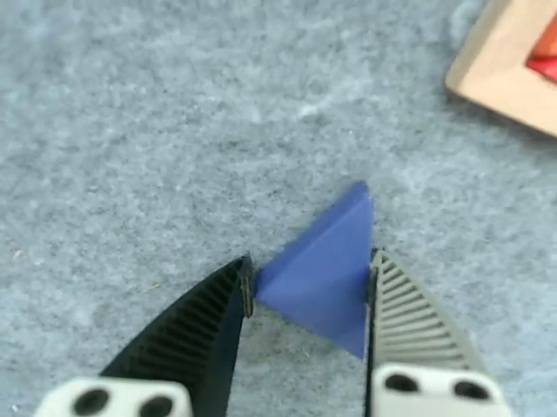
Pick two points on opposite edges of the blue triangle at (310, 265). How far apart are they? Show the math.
Actual size ~ 2.9 cm
Endpoints: (269, 263), (368, 270)
Apparent size = sqrt((368 - 269)**2 + (270 - 263)**2) = 99 px
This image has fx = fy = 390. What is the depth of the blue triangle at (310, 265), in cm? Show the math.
Distance = focal length * actual size / apparent size = 390 * 2.9 / 99 = 11.4 cm
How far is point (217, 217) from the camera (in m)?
0.112
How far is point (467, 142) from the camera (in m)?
0.100
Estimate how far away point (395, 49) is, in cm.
8.9
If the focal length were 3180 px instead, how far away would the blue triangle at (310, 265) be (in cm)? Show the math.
Distance = focal length * actual size / apparent size = 3180 * 2.9 / 99 = 93.2 cm
